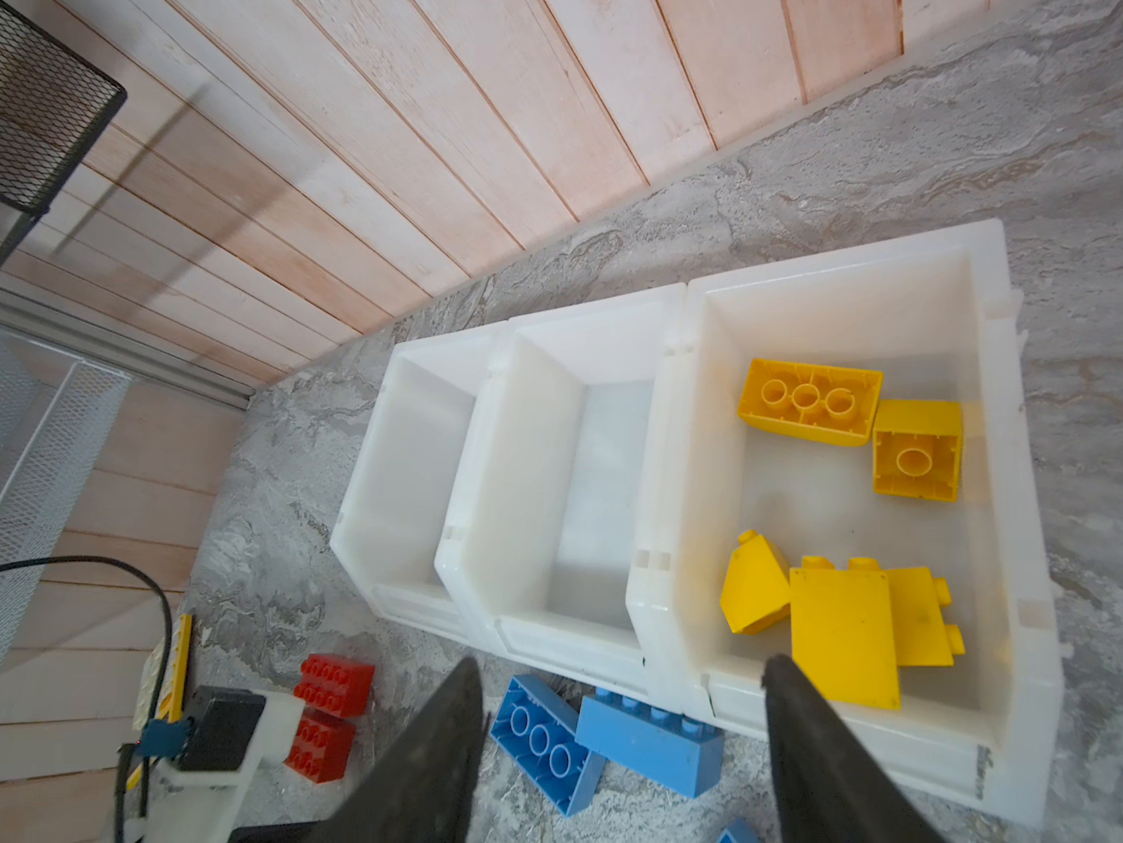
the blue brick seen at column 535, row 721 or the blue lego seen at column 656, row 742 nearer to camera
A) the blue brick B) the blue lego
B)

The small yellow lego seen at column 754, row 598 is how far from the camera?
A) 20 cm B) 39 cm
A)

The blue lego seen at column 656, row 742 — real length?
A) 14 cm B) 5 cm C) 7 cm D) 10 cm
C)

